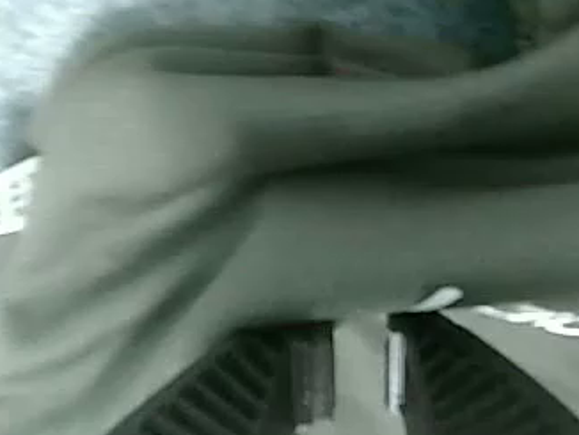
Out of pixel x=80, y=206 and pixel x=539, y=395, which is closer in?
pixel x=539, y=395
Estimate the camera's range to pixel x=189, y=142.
around 11.7 centimetres
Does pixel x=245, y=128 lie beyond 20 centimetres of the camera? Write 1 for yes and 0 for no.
0
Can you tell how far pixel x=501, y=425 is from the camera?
around 9.8 centimetres
